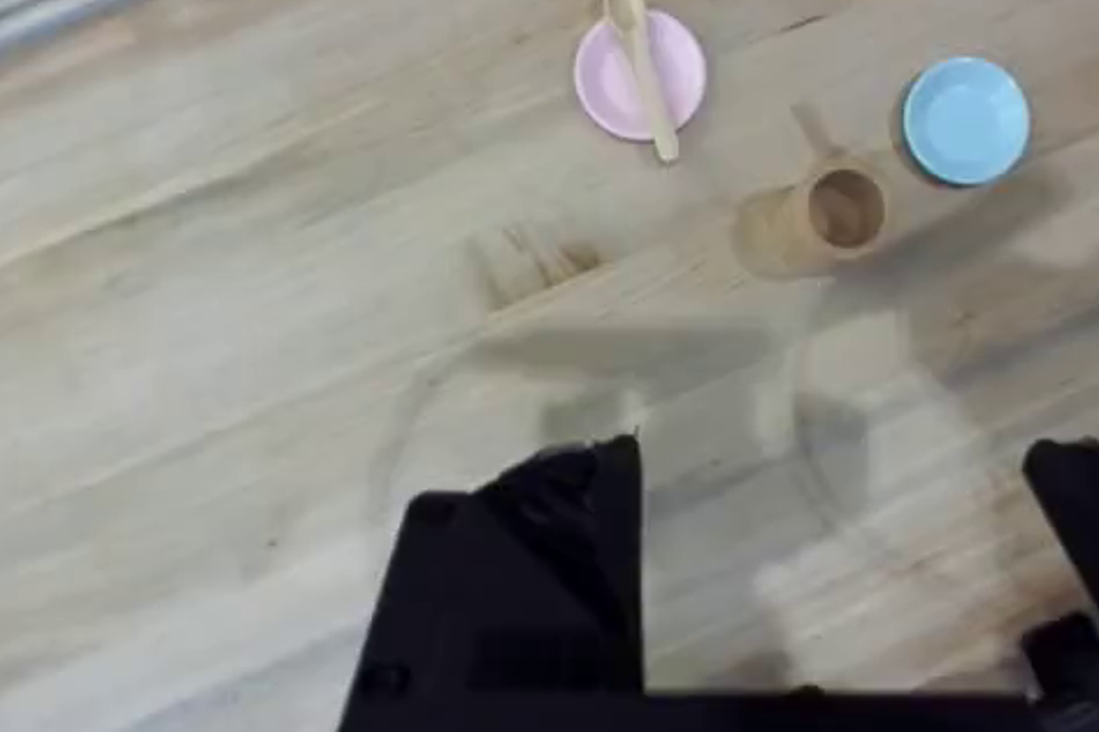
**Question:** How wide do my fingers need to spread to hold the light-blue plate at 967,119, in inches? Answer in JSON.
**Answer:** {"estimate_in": 3.2}

